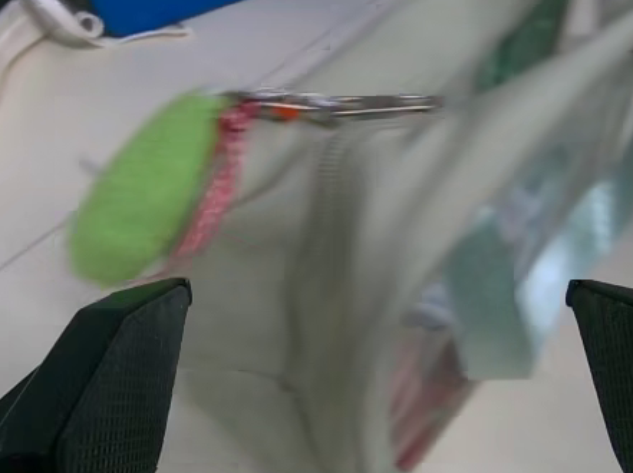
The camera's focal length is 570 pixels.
The fuzzy green plush seen at [134, 214]: how wide (centimeters)?
Answer:
2.4
How long is it, the fuzzy green plush seen at [134, 214] (centimeters)?
Answer:
5.7
Estimate how far from the lens the fuzzy green plush seen at [134, 214] is. I need it in centimeters.
Answer:
14.2
